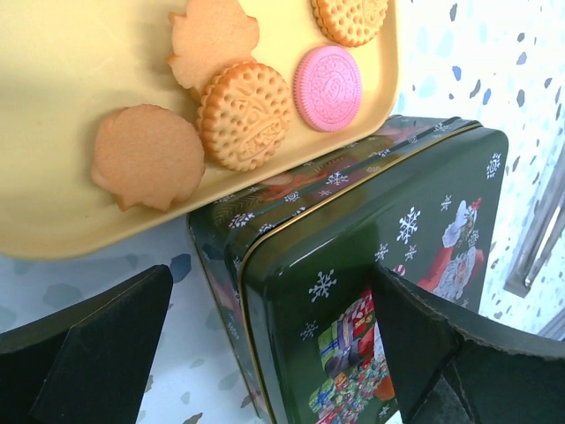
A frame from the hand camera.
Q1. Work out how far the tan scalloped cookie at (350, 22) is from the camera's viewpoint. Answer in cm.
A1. 17.5 centimeters

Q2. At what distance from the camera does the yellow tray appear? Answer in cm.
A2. 12.1 centimeters

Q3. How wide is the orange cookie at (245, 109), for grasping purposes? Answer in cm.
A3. 4.6 centimeters

